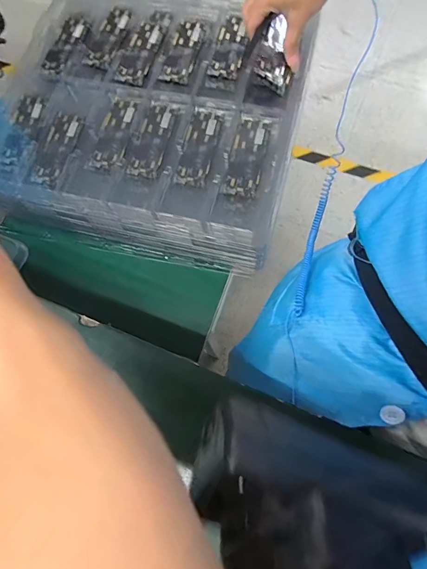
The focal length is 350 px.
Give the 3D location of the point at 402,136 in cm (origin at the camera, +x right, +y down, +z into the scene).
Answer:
(60.1, -47.0, 112.1)

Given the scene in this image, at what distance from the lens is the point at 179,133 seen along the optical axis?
0.499 m

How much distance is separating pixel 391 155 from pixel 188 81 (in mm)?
827

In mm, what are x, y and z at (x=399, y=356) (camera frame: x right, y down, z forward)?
(169, 66, 321)

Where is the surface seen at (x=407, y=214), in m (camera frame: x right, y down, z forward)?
(0.170, -0.061, 0.308)

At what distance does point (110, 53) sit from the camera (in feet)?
1.808

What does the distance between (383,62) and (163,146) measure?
106.5 cm

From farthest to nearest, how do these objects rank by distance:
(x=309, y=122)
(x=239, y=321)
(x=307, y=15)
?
(x=309, y=122)
(x=239, y=321)
(x=307, y=15)

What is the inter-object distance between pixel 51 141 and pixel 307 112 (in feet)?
2.879

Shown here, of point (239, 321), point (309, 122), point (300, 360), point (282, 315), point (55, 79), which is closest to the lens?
point (300, 360)

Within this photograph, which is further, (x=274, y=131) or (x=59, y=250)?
(x=59, y=250)

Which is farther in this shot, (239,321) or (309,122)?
(309,122)

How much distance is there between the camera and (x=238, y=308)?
40.38 inches

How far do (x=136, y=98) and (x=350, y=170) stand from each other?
0.792m

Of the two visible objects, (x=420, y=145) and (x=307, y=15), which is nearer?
(x=307, y=15)

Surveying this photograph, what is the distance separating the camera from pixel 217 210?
0.484m

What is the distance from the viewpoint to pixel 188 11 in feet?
1.891

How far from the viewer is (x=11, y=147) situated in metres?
0.519

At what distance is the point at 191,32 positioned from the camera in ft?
1.816

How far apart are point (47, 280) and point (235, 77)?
414 millimetres

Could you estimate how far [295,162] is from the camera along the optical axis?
3.680 ft

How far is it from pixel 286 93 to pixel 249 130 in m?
0.082

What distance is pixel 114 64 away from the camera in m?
0.541
